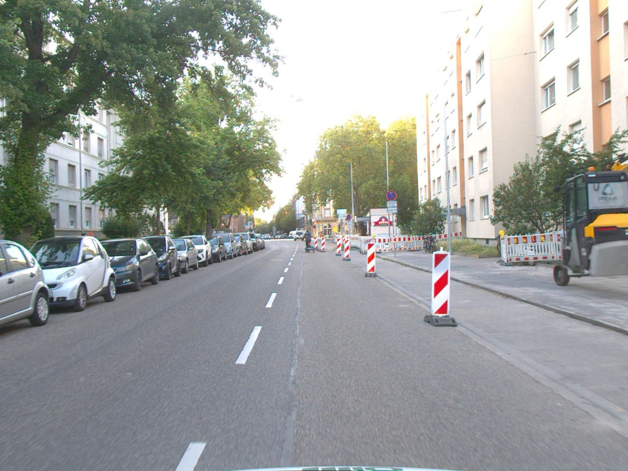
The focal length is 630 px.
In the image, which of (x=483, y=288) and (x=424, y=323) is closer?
(x=424, y=323)

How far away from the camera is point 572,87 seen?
3117cm

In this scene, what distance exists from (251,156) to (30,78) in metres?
46.3

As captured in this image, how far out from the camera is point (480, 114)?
40500 millimetres

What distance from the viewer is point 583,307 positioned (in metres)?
11.5

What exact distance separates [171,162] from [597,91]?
24.4 m

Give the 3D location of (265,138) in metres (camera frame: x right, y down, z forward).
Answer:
(-5.00, -9.53, 65.11)

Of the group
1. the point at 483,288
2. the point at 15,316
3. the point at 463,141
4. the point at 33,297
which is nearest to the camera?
the point at 15,316

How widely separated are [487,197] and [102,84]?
25466 mm

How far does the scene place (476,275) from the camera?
20273mm

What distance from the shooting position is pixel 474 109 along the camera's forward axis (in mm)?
41314

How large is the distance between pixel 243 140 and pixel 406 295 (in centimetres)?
4676

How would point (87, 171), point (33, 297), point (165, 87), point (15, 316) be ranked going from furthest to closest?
point (87, 171), point (165, 87), point (33, 297), point (15, 316)

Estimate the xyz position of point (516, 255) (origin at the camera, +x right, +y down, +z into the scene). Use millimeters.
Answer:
(8448, 782, 26368)

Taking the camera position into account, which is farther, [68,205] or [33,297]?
[68,205]

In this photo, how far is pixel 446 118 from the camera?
54227mm

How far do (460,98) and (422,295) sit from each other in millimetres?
34617

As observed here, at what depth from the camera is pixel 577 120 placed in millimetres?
30017

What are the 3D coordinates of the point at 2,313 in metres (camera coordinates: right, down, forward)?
(-4.82, 1.15, 9.85)

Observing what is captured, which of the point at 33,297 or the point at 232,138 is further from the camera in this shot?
the point at 232,138

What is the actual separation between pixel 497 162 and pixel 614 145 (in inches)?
427

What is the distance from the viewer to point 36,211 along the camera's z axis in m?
21.5

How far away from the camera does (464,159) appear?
148 ft
